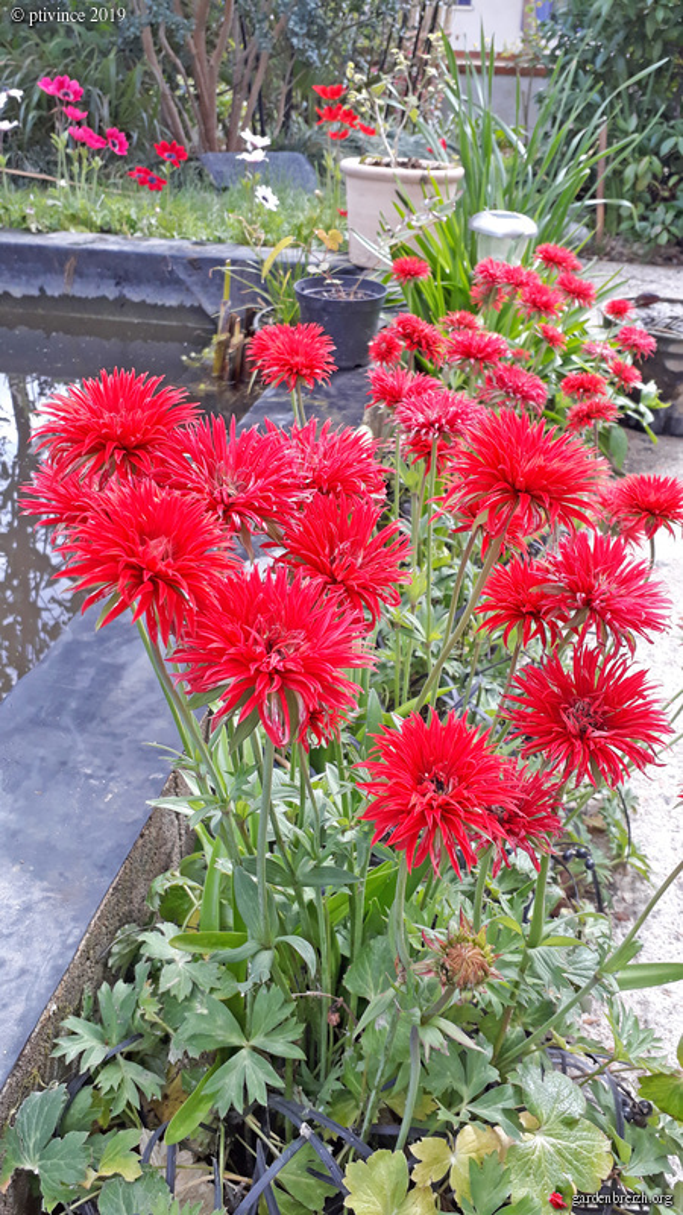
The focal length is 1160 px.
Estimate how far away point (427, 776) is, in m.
0.928
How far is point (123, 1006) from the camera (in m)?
1.135
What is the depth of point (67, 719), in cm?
132.0
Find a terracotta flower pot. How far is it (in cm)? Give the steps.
Position in the image: (384, 195)
Opposite edges: (349, 224), (459, 164)
Span in pixels = √((459 − 349)² + (224 − 164)²) = 125 px
Actual span ≈ 31.7 cm
Distance = focal length × actual span ÷ span in pixels = 1160 × 31.7 ÷ 125 = 294.2 cm
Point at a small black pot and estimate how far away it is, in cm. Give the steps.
Position in the image: (343, 313)
Opposite edges: (316, 275), (368, 360)
Span in pixels = √((368 − 316)² + (360 − 275)²) = 100 px
Actual span ≈ 20.4 cm
Distance = focal length × actual span ÷ span in pixels = 1160 × 20.4 ÷ 100 = 236.6 cm
